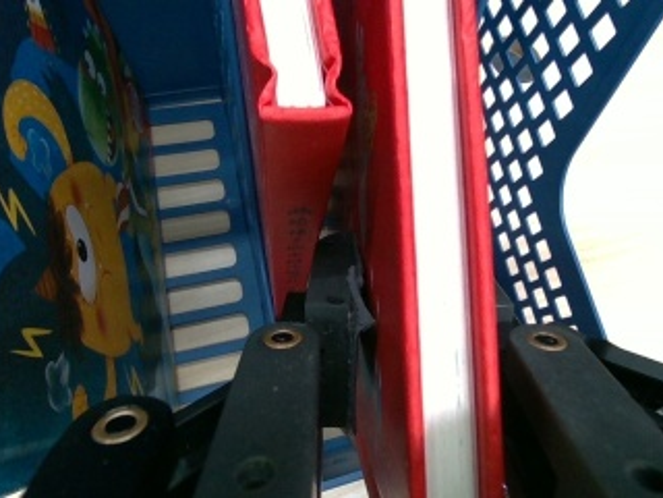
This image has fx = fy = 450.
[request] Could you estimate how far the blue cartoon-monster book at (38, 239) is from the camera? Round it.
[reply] 14 cm
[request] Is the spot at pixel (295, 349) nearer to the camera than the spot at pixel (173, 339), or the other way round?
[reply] the spot at pixel (295, 349)
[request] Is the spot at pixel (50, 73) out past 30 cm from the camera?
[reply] no
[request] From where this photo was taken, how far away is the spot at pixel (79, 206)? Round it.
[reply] 17 cm
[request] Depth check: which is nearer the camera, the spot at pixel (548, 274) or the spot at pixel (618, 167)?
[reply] the spot at pixel (548, 274)
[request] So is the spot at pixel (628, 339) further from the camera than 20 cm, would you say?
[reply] yes
